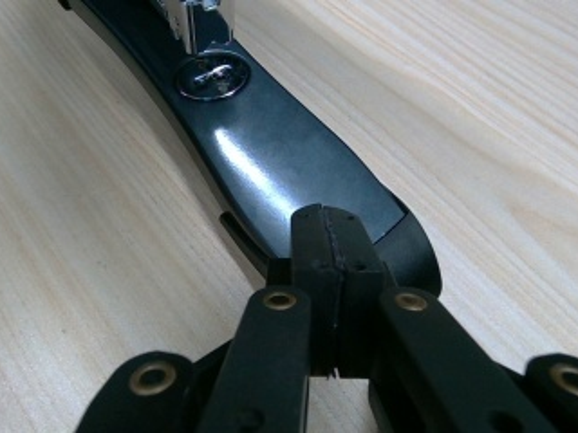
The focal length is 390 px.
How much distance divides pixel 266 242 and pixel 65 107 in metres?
0.100

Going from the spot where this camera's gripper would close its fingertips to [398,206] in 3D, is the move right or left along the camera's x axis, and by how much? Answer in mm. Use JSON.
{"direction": "right", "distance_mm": 27}

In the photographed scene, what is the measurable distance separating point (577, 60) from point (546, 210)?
10.2cm

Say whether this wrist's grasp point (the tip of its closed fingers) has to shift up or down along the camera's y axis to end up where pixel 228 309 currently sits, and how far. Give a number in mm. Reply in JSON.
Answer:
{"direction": "down", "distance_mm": 22}

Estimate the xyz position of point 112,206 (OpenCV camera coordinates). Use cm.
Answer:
(-5.9, -0.3, 13.2)

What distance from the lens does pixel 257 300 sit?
0.070 metres

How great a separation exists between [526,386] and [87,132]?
0.151 m

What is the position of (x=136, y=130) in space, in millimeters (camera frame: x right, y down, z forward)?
(-58, -32, 148)

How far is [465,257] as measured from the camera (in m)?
0.138

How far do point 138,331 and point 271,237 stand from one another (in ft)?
0.156

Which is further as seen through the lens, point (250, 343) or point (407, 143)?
point (407, 143)

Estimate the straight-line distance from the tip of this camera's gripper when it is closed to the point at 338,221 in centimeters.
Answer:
1.9

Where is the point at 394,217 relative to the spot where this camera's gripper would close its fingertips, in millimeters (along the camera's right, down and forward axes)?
(25, -6, 13)

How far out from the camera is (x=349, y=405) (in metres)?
0.111

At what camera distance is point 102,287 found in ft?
0.389

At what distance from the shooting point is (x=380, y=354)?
0.072 metres

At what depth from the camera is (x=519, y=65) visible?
7.56 inches

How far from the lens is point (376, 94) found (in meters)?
0.171

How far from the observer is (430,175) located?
0.153m

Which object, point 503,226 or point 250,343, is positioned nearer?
point 250,343

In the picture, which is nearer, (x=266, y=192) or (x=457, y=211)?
(x=266, y=192)

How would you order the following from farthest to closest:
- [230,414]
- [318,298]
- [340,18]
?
[340,18] → [318,298] → [230,414]

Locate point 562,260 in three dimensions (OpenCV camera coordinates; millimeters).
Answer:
(99, 16, 142)

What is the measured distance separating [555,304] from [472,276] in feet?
0.096

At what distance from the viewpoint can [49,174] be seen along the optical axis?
0.442ft

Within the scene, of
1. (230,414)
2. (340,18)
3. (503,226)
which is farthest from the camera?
(340,18)

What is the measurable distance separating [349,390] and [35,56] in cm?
17.5
